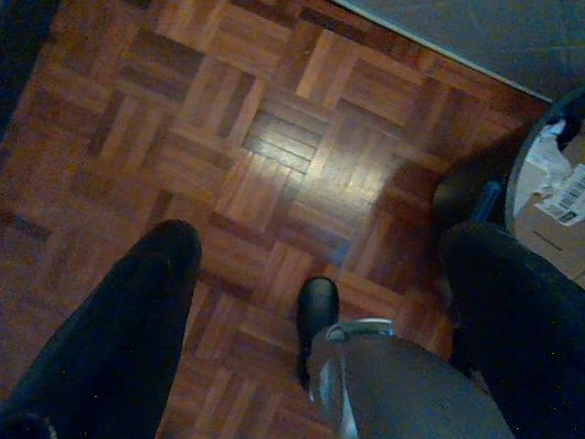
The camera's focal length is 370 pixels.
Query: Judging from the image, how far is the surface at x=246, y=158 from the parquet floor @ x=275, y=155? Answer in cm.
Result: ~5.0 centimetres
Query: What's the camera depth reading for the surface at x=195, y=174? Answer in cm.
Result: ~63.0 centimetres
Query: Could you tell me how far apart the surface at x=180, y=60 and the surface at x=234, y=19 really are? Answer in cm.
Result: ~11.5 centimetres
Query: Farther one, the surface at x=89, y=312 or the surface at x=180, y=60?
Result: the surface at x=180, y=60
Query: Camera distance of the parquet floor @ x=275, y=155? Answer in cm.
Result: ~63.4 centimetres
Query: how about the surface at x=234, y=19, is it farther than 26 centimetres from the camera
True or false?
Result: true
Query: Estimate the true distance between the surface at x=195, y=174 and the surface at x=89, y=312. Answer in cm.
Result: ~59.2 centimetres
